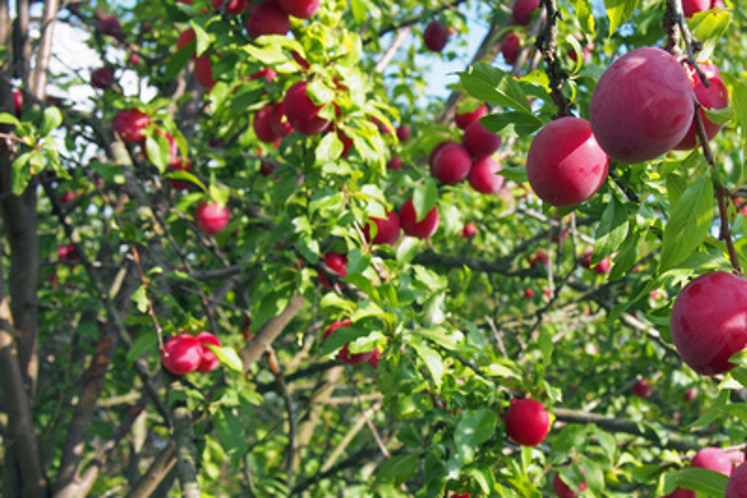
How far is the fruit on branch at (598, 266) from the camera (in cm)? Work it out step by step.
Edges: (580, 257), (612, 267)
Physical size: about 2.9 cm
Size in pixels = sqrt((612 - 580)^2 + (267 - 257)^2) = 34 px
Focal length: about 1590 px
Depth = focal length * physical size / size in pixels = 1590 * 2.9 / 34 = 135.6 cm
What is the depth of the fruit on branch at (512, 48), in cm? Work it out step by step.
Edges: (515, 32), (507, 64)
Physical size: about 2.7 cm
Size in pixels = sqrt((515 - 507)^2 + (64 - 32)^2) = 33 px
Depth = focal length * physical size / size in pixels = 1590 * 2.7 / 33 = 130.1 cm
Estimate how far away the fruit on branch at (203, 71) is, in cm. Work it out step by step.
Edges: (200, 56), (207, 91)
Physical size: about 2.4 cm
Size in pixels = sqrt((207 - 200)^2 + (91 - 56)^2) = 36 px
Depth = focal length * physical size / size in pixels = 1590 * 2.4 / 36 = 106.0 cm
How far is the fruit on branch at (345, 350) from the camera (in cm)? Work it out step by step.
Edges: (335, 321), (375, 365)
Physical size: about 3.2 cm
Size in pixels = sqrt((375 - 335)^2 + (365 - 321)^2) = 59 px
Depth = focal length * physical size / size in pixels = 1590 * 3.2 / 59 = 86.2 cm
